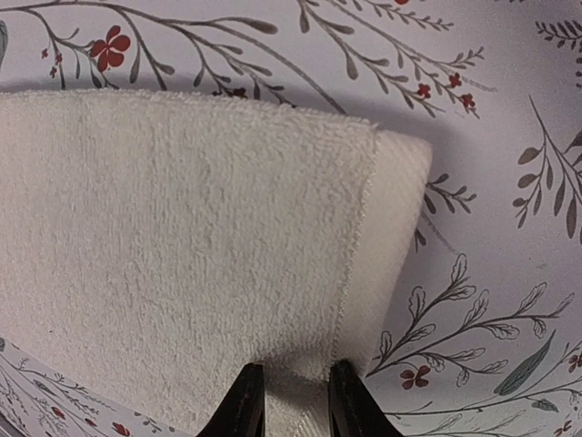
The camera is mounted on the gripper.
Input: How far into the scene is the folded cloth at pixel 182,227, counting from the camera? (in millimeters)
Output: about 83mm
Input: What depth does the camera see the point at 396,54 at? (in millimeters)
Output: about 72mm
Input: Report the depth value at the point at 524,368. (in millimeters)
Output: about 91mm
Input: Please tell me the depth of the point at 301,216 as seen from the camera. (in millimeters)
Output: about 79mm
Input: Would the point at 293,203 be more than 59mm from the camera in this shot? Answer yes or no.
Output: yes
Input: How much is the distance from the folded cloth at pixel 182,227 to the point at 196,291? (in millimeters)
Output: about 20mm
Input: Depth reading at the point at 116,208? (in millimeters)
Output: about 84mm
